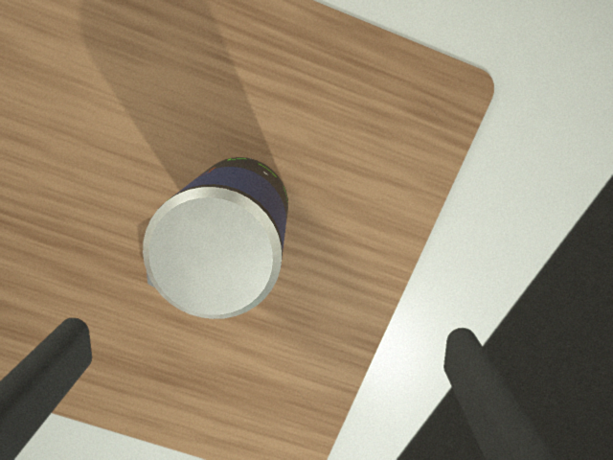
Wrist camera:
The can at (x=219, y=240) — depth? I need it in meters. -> The can at (x=219, y=240) sits about 0.225 meters away.
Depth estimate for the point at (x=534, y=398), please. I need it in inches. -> Looks like 54.3 inches.
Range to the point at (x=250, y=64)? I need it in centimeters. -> 32.1 centimeters or so.
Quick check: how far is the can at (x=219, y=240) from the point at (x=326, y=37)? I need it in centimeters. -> Around 16.7 centimeters.
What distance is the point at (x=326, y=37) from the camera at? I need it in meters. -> It's about 0.317 meters away.
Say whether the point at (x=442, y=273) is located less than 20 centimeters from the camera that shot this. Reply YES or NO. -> NO
